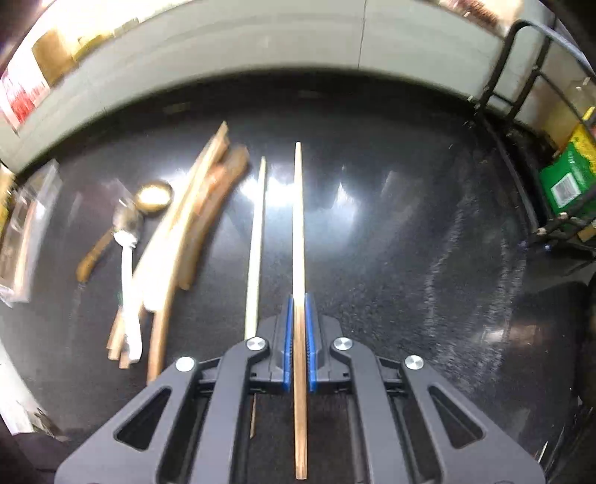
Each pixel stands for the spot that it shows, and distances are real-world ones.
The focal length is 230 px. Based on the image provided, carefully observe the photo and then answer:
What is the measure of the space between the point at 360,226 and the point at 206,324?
14.2 cm

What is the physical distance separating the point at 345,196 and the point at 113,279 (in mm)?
235

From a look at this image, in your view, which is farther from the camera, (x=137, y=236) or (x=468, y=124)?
(x=468, y=124)

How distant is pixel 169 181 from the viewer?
20.9 cm

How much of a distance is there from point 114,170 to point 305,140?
0.264 meters

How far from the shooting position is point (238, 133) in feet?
0.761

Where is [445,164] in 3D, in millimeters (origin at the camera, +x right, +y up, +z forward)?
(168, 92, 211)

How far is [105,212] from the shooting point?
199 millimetres

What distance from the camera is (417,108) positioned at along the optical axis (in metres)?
0.254

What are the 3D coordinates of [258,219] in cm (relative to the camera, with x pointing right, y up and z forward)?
(-3.4, 2.1, 18.6)

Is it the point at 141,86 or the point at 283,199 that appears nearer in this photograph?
the point at 283,199

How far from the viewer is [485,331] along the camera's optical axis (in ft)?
0.456

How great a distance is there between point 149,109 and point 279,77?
0.221 m

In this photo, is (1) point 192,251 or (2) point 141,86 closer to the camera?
(1) point 192,251

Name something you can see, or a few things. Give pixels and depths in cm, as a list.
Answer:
- paler chopstick (255, 253): 17.4 cm
- gold spoon (152, 195): 20.0 cm
- silver spoon (129, 242): 18.1 cm

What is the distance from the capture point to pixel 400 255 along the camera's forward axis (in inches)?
6.71

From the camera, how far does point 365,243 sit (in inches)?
6.90

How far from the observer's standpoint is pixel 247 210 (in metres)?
0.190
